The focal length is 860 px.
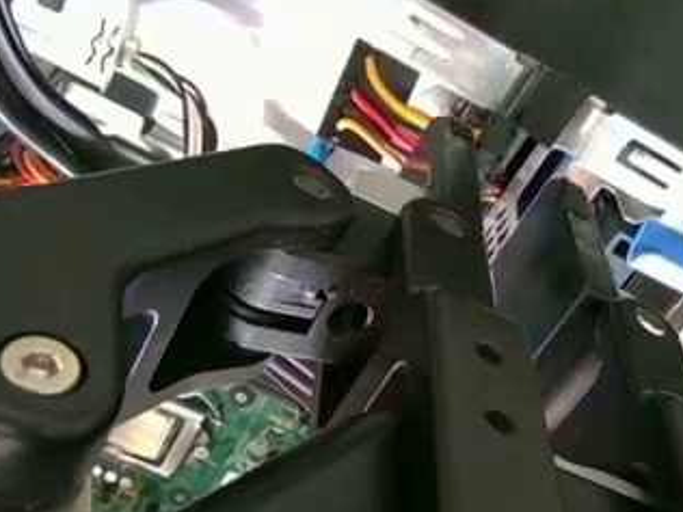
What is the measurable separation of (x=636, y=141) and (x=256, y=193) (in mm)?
77

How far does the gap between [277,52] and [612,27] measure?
206mm

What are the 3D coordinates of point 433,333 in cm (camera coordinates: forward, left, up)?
(9.1, -1.0, -0.8)

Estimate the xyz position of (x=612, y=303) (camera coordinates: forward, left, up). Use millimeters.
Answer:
(125, -41, -7)

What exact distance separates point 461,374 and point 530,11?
2.91 inches

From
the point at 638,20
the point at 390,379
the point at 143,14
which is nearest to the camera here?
the point at 390,379

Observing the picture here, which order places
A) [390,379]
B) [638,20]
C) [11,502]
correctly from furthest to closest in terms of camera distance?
[638,20], [390,379], [11,502]

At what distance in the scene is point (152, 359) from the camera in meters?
0.097

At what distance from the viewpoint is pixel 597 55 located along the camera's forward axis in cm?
13.7

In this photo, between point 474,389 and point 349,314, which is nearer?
point 474,389

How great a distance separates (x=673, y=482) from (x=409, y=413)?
0.029m

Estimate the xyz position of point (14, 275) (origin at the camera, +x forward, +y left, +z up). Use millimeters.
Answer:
(78, 28, -2)

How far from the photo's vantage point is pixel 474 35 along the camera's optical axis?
0.464 ft

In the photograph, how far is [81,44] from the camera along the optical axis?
27.1 centimetres

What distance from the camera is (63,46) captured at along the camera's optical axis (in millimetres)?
272

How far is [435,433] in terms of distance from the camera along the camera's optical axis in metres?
0.078

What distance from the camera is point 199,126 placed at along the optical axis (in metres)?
0.284

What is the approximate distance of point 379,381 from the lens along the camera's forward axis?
3.99 inches

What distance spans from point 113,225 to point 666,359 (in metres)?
0.074

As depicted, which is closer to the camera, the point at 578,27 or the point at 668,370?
the point at 668,370

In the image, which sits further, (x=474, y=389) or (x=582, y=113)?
(x=582, y=113)

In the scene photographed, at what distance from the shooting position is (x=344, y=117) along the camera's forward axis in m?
0.181
